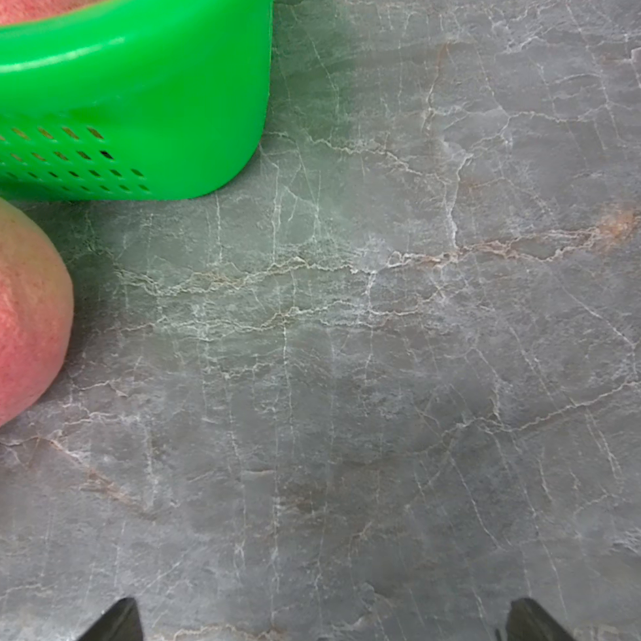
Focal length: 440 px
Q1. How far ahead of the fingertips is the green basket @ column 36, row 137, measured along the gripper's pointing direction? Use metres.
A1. Approx. 0.084 metres.

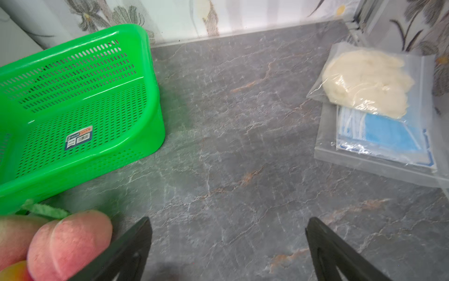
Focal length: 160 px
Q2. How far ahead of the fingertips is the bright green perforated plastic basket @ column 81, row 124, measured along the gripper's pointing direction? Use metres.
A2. Approx. 0.251 metres.

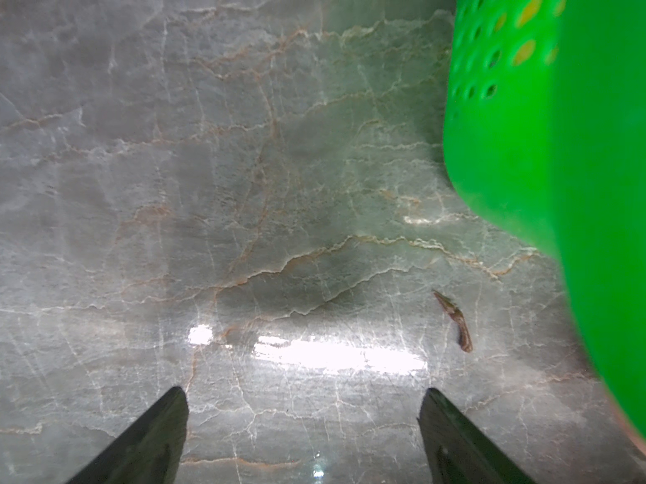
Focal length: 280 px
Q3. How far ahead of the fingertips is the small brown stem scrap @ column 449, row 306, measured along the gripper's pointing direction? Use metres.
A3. Approx. 0.039 metres.

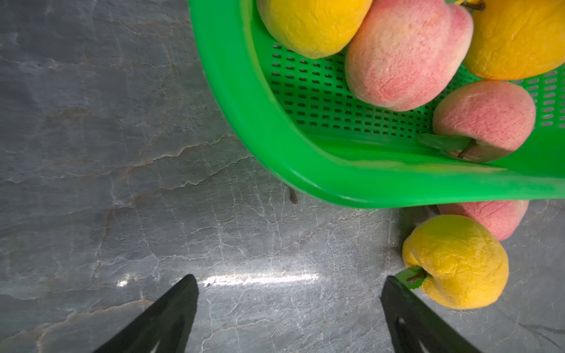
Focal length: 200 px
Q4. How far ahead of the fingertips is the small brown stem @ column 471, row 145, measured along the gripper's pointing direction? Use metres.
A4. Approx. 0.116 metres.

